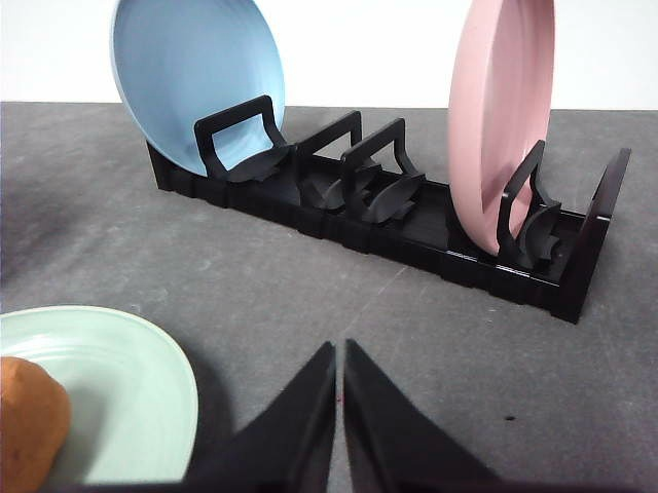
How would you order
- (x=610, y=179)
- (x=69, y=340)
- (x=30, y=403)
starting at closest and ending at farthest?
(x=30, y=403) < (x=69, y=340) < (x=610, y=179)

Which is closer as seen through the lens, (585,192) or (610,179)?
(610,179)

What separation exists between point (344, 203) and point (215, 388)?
0.658ft

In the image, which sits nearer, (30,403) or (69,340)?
(30,403)

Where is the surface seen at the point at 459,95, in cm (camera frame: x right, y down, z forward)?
(6.5, -8.1, 25.0)

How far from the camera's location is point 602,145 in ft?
1.83

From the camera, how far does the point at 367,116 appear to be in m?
0.67

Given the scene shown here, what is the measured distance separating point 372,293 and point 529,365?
0.367 ft

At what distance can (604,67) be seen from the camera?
2.089 ft

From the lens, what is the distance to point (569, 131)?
0.60m

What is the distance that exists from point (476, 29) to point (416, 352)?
18.5 centimetres

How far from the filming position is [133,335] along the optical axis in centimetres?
27.3

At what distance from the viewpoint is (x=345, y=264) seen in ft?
1.19

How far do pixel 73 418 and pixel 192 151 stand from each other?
274 mm

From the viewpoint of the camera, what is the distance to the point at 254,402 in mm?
257

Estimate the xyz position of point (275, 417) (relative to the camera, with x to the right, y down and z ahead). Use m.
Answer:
(-0.011, 0.031, 0.085)

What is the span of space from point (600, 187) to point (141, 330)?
0.31m

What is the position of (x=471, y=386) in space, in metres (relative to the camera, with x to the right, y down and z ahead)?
(0.075, 0.080, 0.263)

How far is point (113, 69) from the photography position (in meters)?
0.38

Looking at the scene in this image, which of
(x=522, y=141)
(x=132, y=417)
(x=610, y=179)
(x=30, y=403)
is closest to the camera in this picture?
(x=30, y=403)

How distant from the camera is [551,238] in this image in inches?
14.28

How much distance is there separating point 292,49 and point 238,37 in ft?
0.67

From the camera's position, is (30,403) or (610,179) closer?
(30,403)
